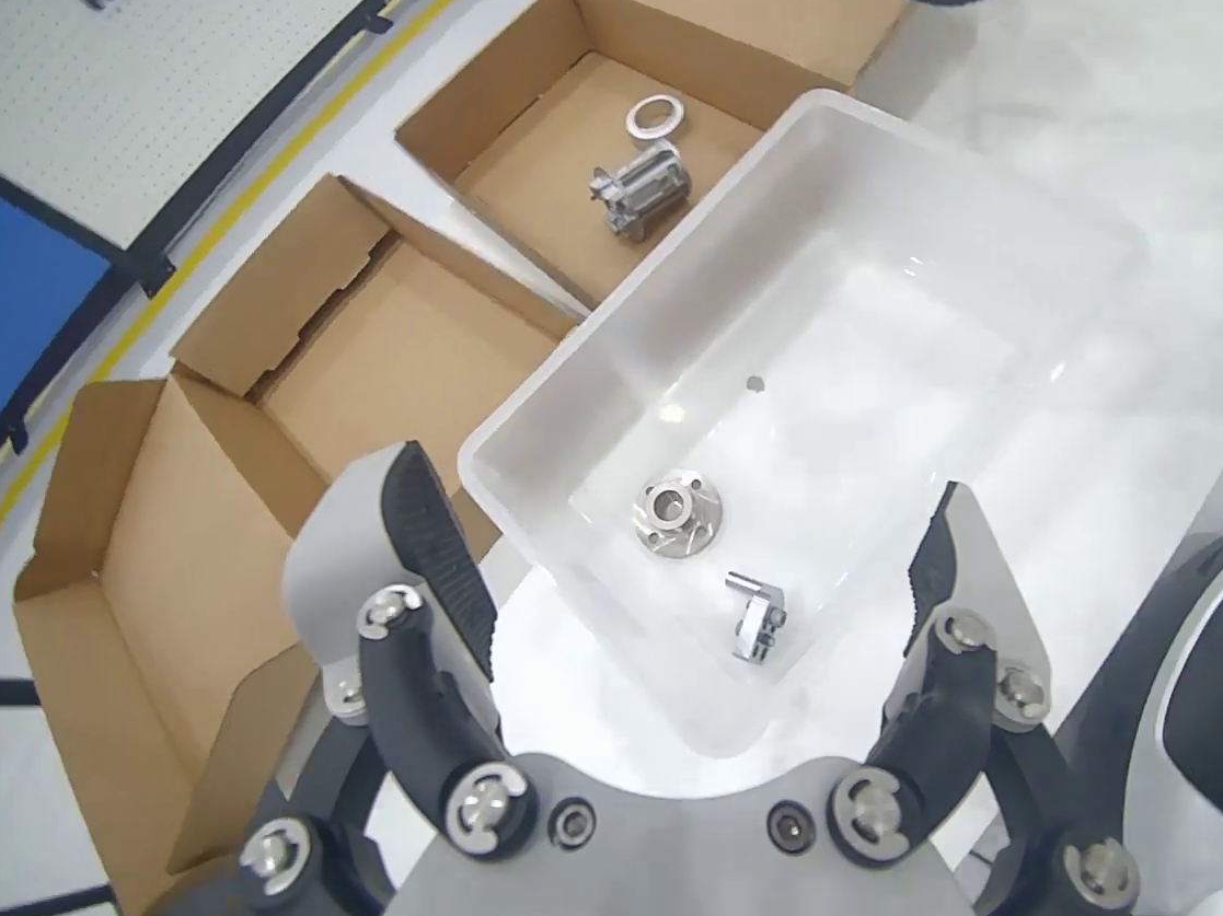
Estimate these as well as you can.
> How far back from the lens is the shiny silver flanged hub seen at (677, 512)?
approximately 33 cm
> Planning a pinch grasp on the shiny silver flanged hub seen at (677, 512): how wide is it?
approximately 6 cm
